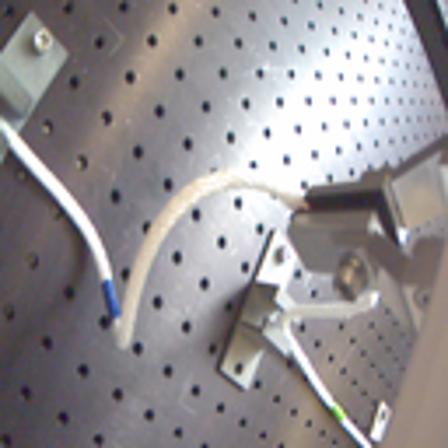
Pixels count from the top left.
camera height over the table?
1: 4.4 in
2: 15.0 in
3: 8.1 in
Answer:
3
